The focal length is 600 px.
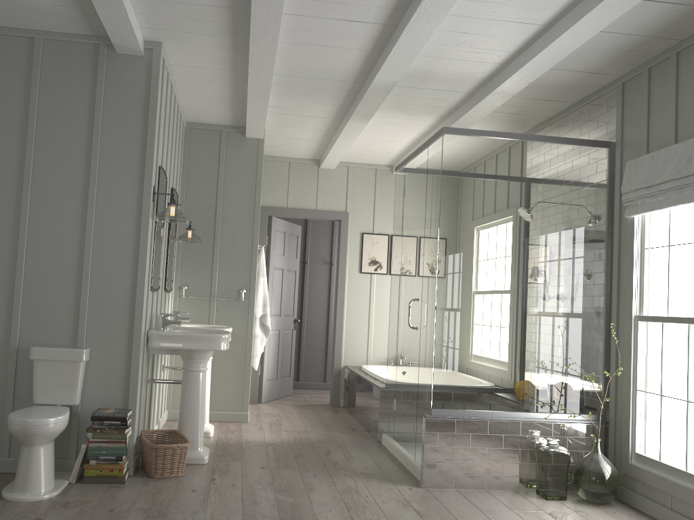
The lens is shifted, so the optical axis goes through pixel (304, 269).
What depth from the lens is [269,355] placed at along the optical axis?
6.80 m

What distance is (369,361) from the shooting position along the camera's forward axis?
6766 mm

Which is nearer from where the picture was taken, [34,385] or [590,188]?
[34,385]

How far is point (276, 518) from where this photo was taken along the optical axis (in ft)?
10.3

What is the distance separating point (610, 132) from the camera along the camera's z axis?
4.15 m

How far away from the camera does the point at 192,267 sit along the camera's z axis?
18.4 ft

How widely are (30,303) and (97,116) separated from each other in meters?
1.26

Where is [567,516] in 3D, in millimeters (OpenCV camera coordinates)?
(1504, 1417, 3434)

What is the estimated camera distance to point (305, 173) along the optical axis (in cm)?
680

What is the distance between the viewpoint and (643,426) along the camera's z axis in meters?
3.66

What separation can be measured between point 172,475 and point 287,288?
11.9 feet

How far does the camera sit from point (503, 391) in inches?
156

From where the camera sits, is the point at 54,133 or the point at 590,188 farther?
the point at 590,188

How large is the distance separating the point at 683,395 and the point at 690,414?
0.36ft

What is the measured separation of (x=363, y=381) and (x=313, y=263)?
266 cm

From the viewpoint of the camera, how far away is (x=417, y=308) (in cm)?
434

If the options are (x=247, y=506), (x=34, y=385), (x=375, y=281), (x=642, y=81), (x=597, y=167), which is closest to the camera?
(x=247, y=506)

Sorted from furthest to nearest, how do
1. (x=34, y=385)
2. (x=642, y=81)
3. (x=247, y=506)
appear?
(x=642, y=81), (x=34, y=385), (x=247, y=506)

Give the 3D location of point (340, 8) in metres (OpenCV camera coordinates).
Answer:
(0.20, -1.45, 3.32)

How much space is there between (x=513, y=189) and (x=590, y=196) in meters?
0.55

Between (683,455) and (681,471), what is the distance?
9 centimetres

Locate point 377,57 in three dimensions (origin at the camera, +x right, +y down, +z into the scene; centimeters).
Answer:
(48, -140, 394)

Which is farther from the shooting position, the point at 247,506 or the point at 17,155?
the point at 17,155
